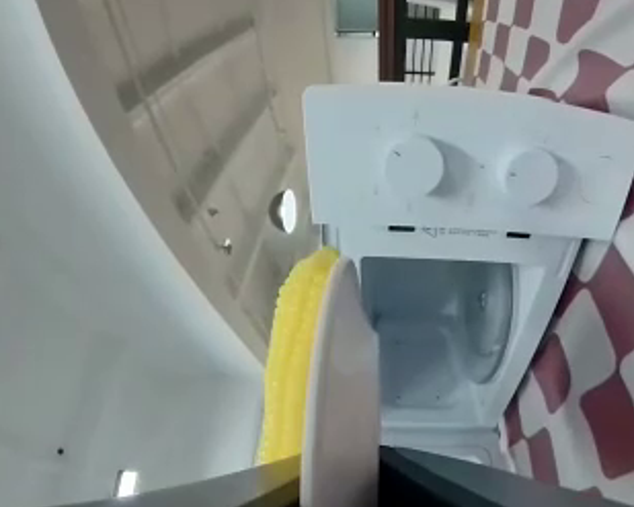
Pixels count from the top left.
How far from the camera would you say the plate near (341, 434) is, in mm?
83 mm

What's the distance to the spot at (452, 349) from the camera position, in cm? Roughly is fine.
52 cm

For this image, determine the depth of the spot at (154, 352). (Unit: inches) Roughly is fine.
109 in

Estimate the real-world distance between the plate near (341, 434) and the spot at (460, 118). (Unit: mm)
188 mm

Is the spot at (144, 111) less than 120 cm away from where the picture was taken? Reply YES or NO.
NO

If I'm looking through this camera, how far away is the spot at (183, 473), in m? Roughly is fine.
2.60 m

